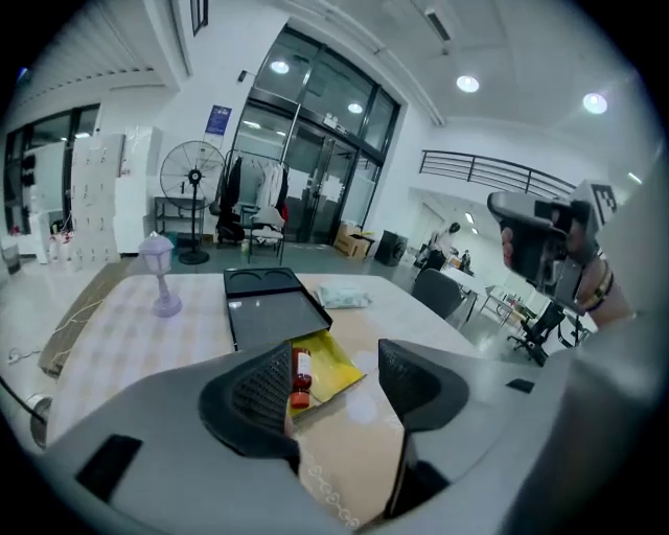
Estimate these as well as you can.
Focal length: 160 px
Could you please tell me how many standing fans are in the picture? There is one standing fan.
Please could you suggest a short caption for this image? Gripper over a table in a bright workspace
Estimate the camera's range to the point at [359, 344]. 14.5 inches
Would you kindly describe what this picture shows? A gripper's two black-padded jaws reach over a table holding a small purple lamp-shaped object, an open black case and a red-capped bottle on something yellow, in a bright, high-ceilinged room with glass doors, a fan and a person in the background.
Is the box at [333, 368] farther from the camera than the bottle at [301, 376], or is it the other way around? The box
